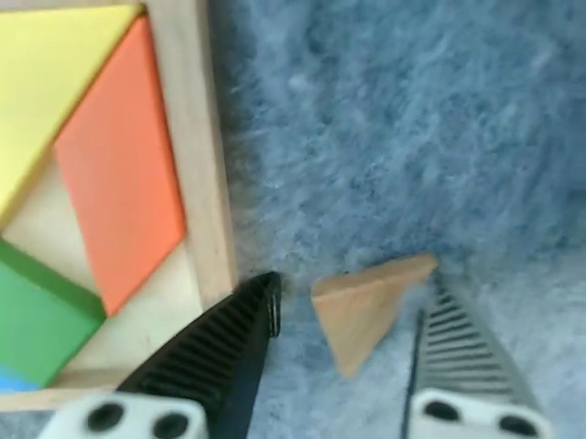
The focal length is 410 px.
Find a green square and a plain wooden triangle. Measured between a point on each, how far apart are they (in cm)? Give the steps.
Green square: at (37, 316), depth: about 11.2 cm
Plain wooden triangle: at (367, 306), depth: about 11.2 cm
Difference across the image: about 8.9 cm
Depth difference = 11.2 - 11.2 = 0.0 cm
Total distance = sqrt(difference across the image^2 + depth difference^2) = sqrt(8.9^2 + 0.0^2) = 8.9 cm
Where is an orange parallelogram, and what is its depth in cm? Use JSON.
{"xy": [118, 174], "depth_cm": 9.3}
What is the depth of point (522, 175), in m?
0.10
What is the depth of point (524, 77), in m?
0.09
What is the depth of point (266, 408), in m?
0.14
